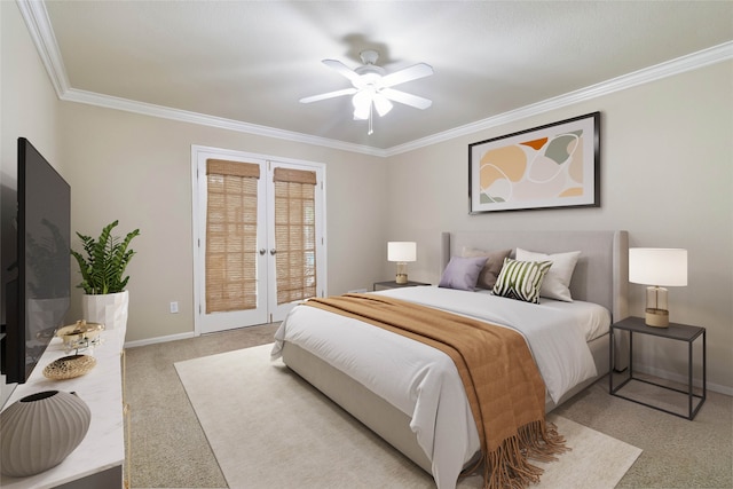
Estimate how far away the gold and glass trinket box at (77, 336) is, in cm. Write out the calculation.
Opposite edges: (62, 343), (103, 325)
Physical size ≈ 24.0 cm
Apparent size = √((103 − 62)² + (343 − 325)²) = 45 px
Focal length ≈ 350 px
Distance = focal length × physical size / apparent size = 350 × 24.0 / 45 = 186.7 cm
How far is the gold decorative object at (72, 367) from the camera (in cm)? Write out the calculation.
Opposite edges: (42, 371), (95, 363)
Physical size ≈ 23.6 cm
Apparent size = √((95 − 42)² + (371 − 363)²) = 54 px
Distance = focal length × physical size / apparent size = 350 × 23.6 / 54 = 153.0 cm
